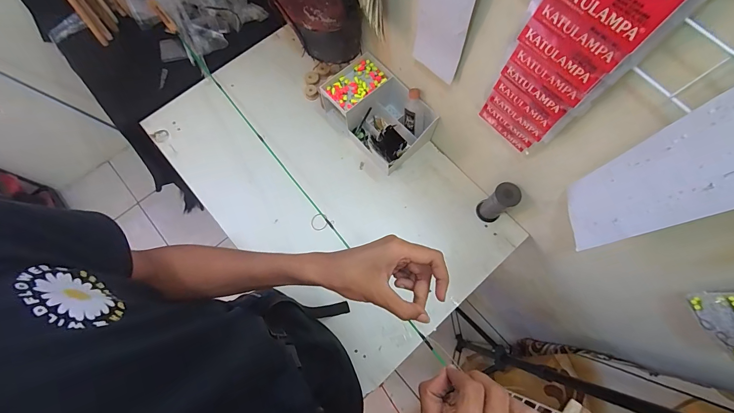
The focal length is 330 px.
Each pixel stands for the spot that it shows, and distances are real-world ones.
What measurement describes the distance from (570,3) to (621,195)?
22.8 cm

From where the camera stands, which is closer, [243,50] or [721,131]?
[721,131]

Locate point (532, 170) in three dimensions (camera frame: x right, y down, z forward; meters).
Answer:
(0.291, -0.063, 0.578)

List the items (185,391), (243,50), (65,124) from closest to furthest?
(185,391), (243,50), (65,124)

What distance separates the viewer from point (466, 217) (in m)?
0.728

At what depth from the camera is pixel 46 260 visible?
24.1 cm

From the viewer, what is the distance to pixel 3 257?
0.217 metres

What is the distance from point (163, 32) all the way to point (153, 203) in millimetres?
869

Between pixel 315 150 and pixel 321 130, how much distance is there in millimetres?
54

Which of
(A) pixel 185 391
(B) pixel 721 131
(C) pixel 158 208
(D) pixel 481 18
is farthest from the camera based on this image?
(C) pixel 158 208

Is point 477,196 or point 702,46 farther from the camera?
point 477,196

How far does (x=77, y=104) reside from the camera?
1.162m

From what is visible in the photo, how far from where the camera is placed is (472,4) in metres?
0.430

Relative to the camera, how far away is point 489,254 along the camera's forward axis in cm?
70.5

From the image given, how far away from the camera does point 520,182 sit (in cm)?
62.1

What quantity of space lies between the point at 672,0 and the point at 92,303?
1.664 ft

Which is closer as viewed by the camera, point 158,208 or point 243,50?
point 243,50

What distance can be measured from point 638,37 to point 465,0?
0.699 ft

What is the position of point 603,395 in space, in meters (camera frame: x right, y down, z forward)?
(0.371, 0.297, 0.516)

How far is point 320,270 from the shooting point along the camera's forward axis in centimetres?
34.7

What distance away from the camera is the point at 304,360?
1.500 feet

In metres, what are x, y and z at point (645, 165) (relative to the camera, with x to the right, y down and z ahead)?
(0.309, -0.045, 0.365)

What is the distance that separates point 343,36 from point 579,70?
1.609ft
